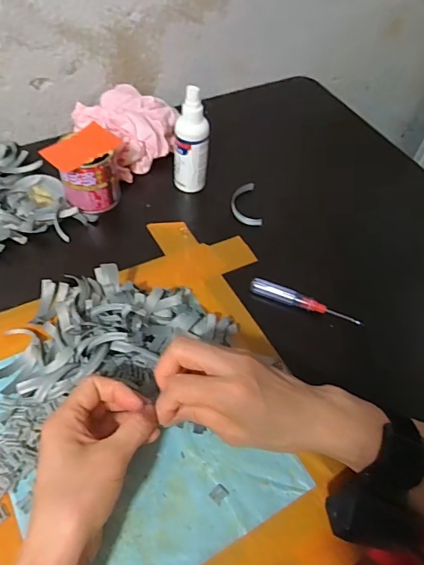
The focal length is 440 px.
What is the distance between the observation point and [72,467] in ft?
0.932

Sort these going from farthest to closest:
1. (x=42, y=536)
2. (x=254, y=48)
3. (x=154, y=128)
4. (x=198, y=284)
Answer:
(x=254, y=48), (x=154, y=128), (x=198, y=284), (x=42, y=536)

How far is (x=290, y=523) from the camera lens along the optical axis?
34.6 cm

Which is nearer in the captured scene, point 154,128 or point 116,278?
point 116,278

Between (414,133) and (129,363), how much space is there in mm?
886

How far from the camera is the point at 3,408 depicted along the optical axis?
38.1 cm

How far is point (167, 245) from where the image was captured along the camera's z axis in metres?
0.512

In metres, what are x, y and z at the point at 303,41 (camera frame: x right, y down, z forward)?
(0.151, -0.398, 0.745)

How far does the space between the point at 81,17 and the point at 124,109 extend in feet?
0.365

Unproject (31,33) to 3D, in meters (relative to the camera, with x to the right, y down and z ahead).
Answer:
(-0.210, -0.288, 0.518)

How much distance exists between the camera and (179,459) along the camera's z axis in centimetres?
37.1

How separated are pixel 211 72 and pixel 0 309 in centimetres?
47.1

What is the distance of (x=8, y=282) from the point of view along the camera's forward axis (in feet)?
1.544

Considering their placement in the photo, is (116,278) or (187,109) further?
(187,109)

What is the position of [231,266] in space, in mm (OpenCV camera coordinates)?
(21, -17, 501)

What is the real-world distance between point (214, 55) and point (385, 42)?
35.5cm

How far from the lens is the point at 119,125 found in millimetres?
558

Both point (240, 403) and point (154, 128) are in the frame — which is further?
point (154, 128)

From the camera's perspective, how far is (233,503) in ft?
1.158

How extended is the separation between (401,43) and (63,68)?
624 millimetres

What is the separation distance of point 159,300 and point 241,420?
6.12 inches

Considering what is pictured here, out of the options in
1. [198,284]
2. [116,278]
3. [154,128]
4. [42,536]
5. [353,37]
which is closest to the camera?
[42,536]

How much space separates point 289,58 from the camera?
73.8 cm
